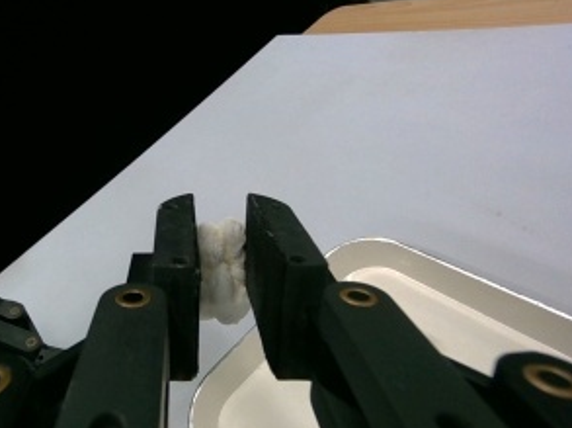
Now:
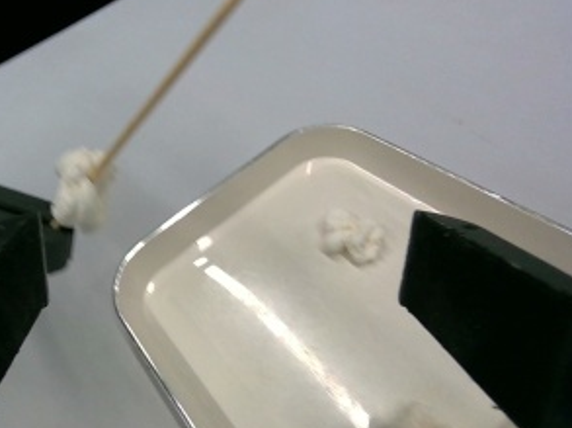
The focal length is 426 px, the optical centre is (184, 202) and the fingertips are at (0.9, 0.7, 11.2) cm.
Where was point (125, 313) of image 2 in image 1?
out of view
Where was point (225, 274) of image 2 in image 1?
[286, 399]
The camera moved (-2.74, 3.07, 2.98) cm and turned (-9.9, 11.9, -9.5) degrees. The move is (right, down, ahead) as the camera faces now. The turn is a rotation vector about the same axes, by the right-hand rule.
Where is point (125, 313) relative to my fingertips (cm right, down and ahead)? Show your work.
Same point in image 1: out of view, so can't triangulate
Depth ≈ 19.0 cm
Right of the camera = (x − centre x) × depth / focal length = (125 − 184) × 19.0 / 426 = -2.6 cm
Down from the camera = (y − centre y) × depth / focal length = (313 − 202) × 19.0 / 426 = 5.0 cm
From the fingertips = (right, down, depth) − fingertips = (-2.6, 5.0, 19.0) − (0.9, 0.7, 11.2) = (-3.5, 4.3, 7.8) cm
Would the fingertips close on that exact spot? no
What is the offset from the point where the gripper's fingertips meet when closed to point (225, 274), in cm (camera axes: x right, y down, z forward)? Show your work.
Same point in image 1: (286, 399)
Lens distortion: small
Corrected for the turn = (286, 399) rotated by (9.9, -11.9, 9.5) degrees = (167, 318)
Disparity in x = 167 − 225 = -58 px
Pixels from centre = 167 − 184 = -17 px
Depth = (focal length × move right − pixels from centre × move ahead) / disparity = (426 × (-2.74) − (-17) × 2.98) / (-58) = (-1167.24 − (-50.66)) / (-58) = -1116.58 / (-58) = 19.3 cm
Right of the camera = (x − centre x) × depth / focal length = (225 − 184) × 19.3 / 426 = 1.9 cm
Down from the camera = (y − centre y) × depth / focal length = (274 − 202) × 19.3 / 426 = 3.3 cm
From the fingertips = (right, down, depth) − fingertips = (1.9, 3.3, 19.3) − (0.9, 0.7, 11.2) = (1.0, 2.6, 8.1) cm
Would the fingertips close on that exact spot? no
